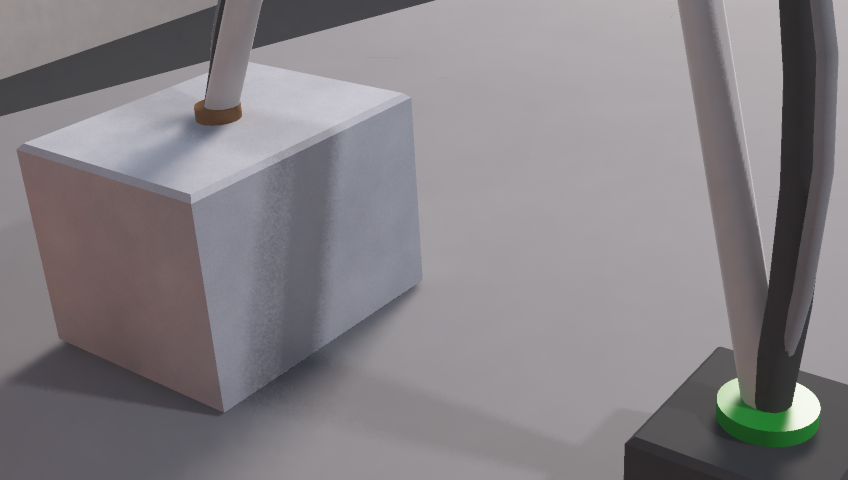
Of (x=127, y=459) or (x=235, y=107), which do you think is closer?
(x=127, y=459)

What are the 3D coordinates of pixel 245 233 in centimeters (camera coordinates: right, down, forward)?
(-5.8, -0.2, 37.7)

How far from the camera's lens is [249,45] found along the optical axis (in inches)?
15.80

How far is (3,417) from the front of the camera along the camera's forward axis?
1.303 ft

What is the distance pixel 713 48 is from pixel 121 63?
3705 mm

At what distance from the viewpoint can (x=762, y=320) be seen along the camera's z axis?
1.037 ft

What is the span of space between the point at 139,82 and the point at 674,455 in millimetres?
501

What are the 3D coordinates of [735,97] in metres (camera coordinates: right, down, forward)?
(0.084, -0.039, 0.316)

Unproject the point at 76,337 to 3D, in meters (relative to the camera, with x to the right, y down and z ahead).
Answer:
(-0.128, 0.036, 0.431)

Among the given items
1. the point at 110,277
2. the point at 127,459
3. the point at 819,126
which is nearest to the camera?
the point at 819,126

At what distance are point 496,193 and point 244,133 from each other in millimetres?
170

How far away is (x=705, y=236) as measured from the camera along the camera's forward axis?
0.490 m

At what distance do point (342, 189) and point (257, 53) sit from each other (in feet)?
1.228

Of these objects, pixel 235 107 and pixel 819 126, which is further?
pixel 235 107

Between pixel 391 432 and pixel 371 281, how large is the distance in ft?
0.254

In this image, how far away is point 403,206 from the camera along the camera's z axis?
0.443m

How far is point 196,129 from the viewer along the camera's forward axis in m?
0.408

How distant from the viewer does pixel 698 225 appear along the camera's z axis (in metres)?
0.500

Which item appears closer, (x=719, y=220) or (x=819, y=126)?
(x=819, y=126)

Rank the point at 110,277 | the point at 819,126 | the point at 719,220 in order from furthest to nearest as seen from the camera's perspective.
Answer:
1. the point at 110,277
2. the point at 719,220
3. the point at 819,126

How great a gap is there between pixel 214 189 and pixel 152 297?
0.050 metres

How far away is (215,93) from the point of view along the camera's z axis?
1.336ft

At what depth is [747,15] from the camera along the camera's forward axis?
778mm
